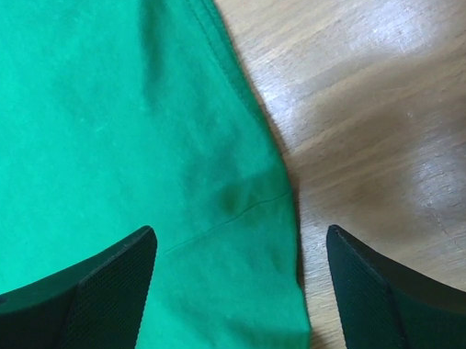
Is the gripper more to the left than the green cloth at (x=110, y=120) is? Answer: no
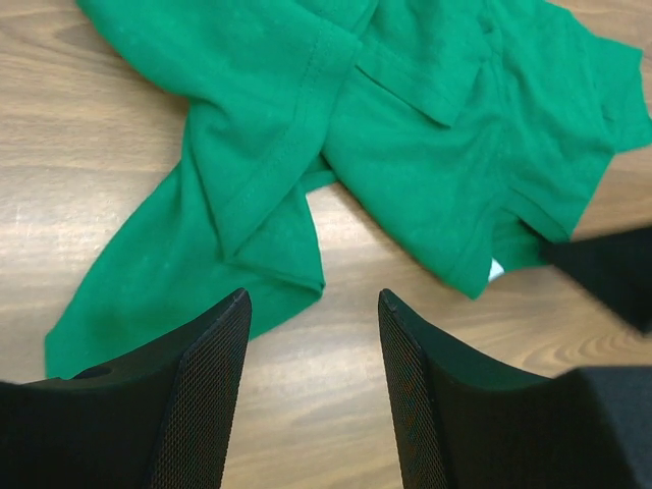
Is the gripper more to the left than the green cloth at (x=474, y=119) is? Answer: yes
